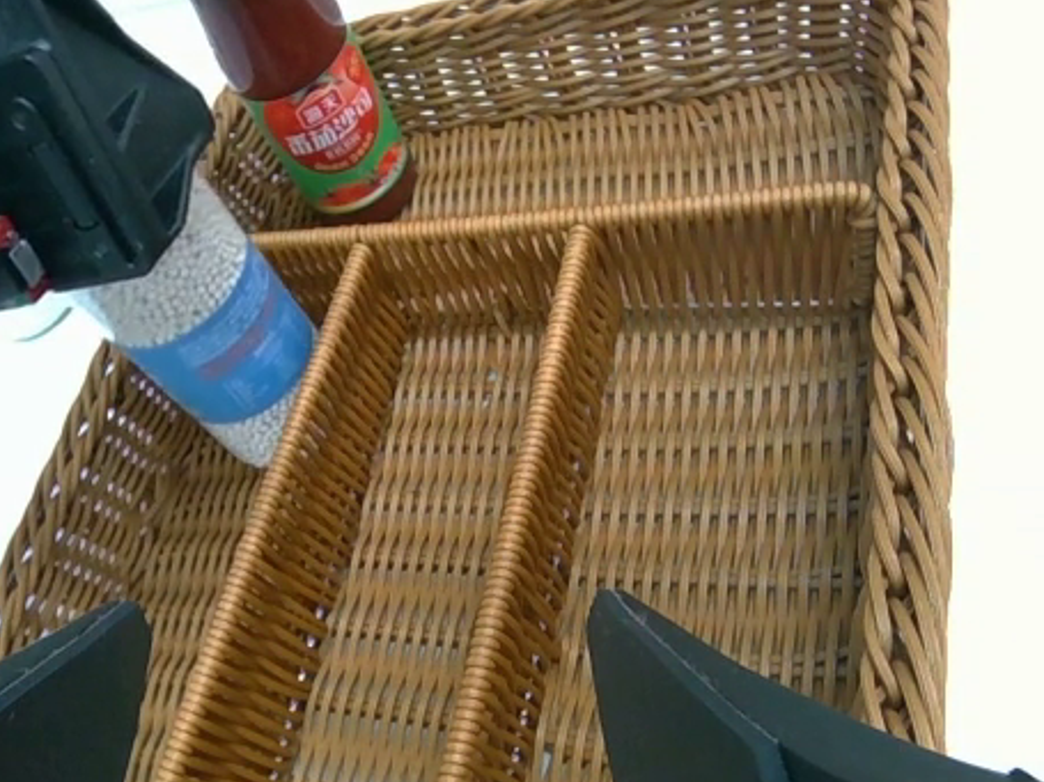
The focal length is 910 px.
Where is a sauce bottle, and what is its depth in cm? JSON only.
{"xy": [283, 42], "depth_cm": 32.8}
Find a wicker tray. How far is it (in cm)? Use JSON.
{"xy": [634, 358], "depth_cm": 32.2}
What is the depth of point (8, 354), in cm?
49.6
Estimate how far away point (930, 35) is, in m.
0.271
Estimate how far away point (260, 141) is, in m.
0.420
